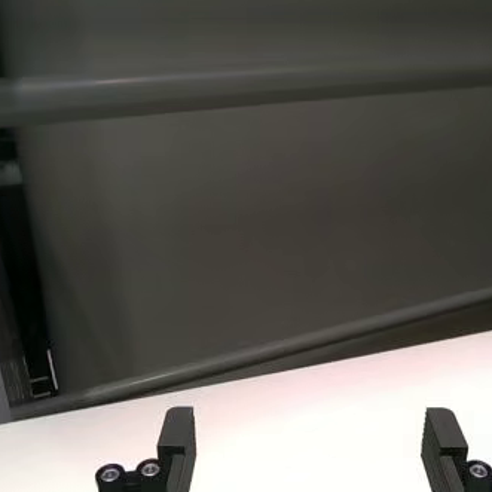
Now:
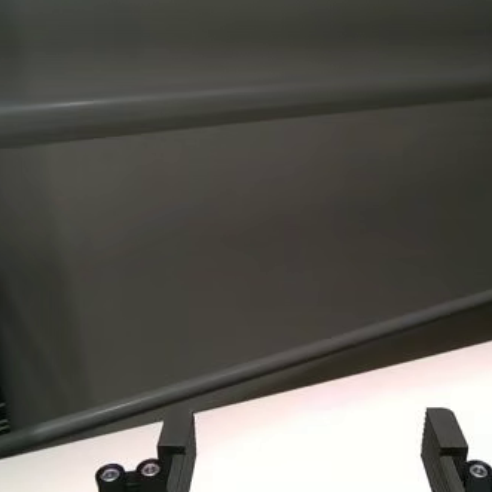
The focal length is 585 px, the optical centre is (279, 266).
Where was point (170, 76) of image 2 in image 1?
[221, 55]
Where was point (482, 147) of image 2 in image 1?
out of view
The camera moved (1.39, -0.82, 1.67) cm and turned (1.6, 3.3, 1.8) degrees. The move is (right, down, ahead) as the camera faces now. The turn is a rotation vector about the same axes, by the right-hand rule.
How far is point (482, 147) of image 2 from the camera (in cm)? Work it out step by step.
Same point in image 1: out of view, so can't triangulate
Depth: about 113.5 cm
